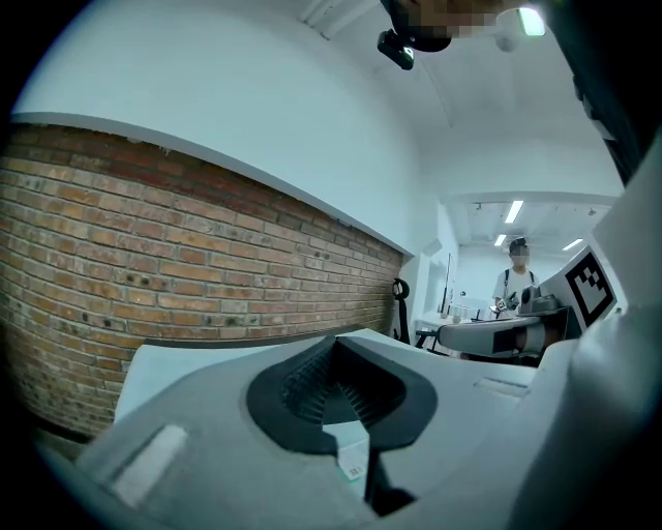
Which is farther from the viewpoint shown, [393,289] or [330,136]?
[393,289]

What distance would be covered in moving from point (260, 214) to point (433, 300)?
2.803 m

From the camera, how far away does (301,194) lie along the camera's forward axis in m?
0.620

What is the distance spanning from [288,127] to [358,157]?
1.482 ft

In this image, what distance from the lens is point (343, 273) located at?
3.197 feet

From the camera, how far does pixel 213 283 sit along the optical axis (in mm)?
503

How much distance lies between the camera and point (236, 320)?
1.843 ft

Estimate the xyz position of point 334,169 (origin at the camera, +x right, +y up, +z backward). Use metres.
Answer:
(0.014, 0.450, -0.691)

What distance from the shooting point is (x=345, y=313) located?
3.335 ft

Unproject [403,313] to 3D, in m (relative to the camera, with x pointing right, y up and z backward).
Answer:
(0.543, -0.385, -1.082)

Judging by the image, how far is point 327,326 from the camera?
0.908 meters

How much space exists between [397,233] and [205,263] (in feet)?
4.017

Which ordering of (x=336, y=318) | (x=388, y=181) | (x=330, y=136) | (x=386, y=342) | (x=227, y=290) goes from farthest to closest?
(x=388, y=181) > (x=336, y=318) > (x=386, y=342) > (x=330, y=136) > (x=227, y=290)

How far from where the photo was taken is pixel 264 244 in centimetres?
63.1

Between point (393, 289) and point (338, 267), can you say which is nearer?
point (338, 267)

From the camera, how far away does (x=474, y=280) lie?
425.3 centimetres

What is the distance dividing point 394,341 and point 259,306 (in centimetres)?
77.9
